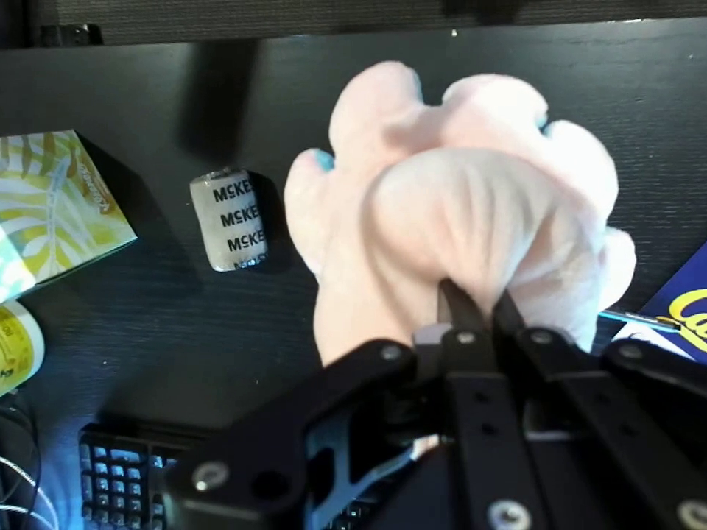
### Camera distance of the leaf-patterned green-and-yellow cardboard tissue box at 22,220 (inches)? Write "unknown" for anything that's not in the picture.
16.5

### Distance from camera to the surface at 194,262: does it exceed 30 inches?
No

### distance camera the tan cylindrical roll at 229,220
(in inches)
Write "unknown" for anything that's not in the picture.
17.8

### Please report the distance between the lens and the surface at 678,58. (in inches)
15.2

